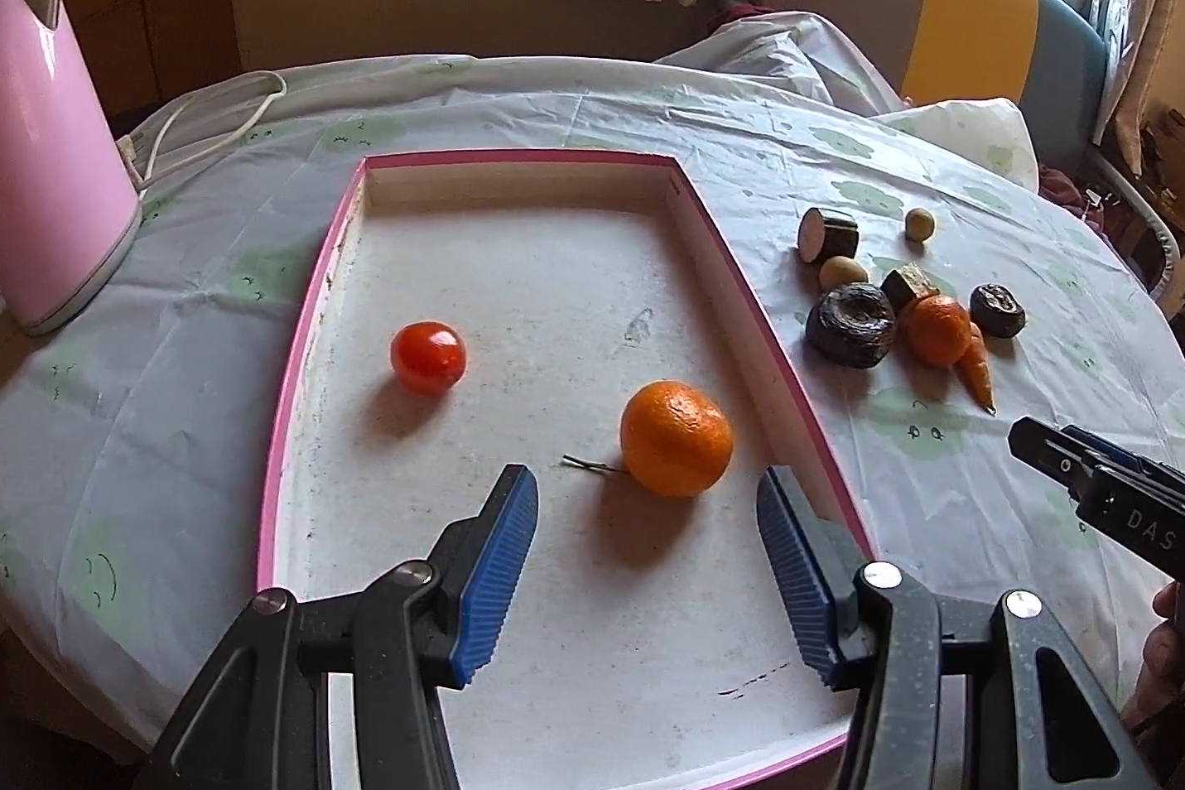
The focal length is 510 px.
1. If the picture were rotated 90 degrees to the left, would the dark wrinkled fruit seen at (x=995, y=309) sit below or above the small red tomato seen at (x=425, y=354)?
above
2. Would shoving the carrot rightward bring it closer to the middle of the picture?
no
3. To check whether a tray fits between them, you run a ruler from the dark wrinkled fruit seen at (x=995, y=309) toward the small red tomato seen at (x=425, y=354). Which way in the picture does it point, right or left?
left
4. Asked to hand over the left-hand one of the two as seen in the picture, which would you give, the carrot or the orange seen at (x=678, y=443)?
the orange
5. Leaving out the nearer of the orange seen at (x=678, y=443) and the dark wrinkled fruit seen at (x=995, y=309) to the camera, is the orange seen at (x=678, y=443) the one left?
no
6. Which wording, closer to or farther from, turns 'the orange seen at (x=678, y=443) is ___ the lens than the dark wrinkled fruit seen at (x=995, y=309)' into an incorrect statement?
farther from
